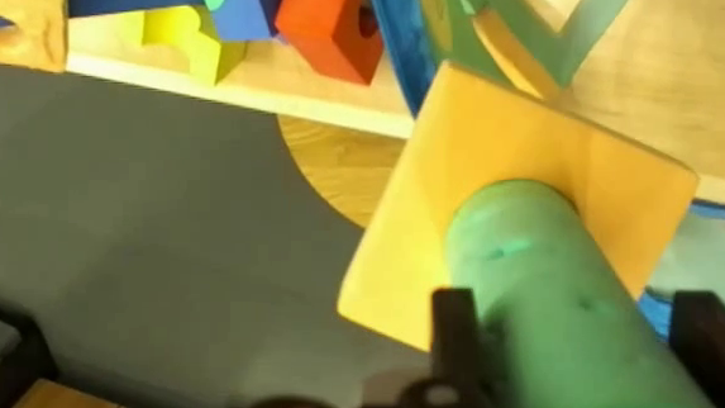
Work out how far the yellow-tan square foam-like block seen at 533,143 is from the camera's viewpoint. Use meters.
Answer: About 0.222 m.
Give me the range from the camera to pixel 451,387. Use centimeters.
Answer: About 12.6 cm from the camera.
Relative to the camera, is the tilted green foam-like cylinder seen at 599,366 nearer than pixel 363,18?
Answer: yes
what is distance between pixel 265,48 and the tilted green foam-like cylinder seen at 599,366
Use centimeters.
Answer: Around 51.8 cm, point to point.
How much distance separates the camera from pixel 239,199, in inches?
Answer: It's 83.6 in away.
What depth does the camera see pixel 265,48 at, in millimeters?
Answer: 625 mm, roughly.
